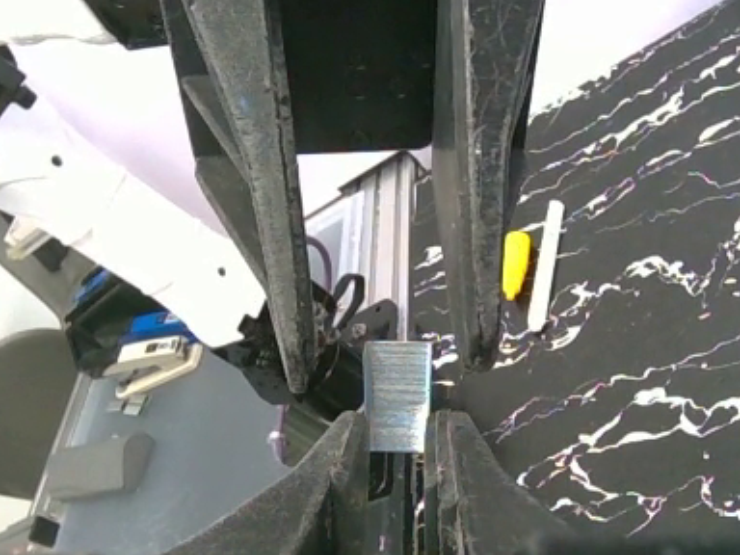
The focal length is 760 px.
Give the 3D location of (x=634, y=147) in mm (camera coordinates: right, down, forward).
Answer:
(214, -105, 604)

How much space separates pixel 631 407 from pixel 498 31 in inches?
14.71

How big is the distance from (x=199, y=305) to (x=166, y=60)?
1.120 feet

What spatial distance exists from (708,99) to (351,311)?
348mm

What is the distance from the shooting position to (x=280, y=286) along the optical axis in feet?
0.456

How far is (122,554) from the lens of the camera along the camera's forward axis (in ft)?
2.484

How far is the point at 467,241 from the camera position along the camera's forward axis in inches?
5.59

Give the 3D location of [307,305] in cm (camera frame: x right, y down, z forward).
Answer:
(-1.1, 0.5, 14.1)

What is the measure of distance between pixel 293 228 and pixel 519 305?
1.515 ft

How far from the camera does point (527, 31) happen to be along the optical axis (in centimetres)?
14.2

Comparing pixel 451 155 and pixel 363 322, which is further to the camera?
pixel 363 322

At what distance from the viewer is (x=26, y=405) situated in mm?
1354

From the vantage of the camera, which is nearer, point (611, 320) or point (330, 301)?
point (611, 320)

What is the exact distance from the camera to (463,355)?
0.145 metres

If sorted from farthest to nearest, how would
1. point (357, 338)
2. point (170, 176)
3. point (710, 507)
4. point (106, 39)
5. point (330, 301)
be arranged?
point (170, 176) > point (357, 338) > point (330, 301) > point (710, 507) > point (106, 39)

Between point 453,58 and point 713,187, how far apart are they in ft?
1.455

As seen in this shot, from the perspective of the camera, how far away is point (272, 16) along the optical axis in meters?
0.141

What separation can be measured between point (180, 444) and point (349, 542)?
0.735 m

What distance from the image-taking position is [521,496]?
0.094m

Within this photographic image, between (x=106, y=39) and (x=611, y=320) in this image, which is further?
(x=611, y=320)

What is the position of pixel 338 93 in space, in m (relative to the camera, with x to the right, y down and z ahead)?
(-0.007, -0.044, 0.189)

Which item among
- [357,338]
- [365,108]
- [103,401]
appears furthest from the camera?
[103,401]

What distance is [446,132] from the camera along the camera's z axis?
0.525 ft
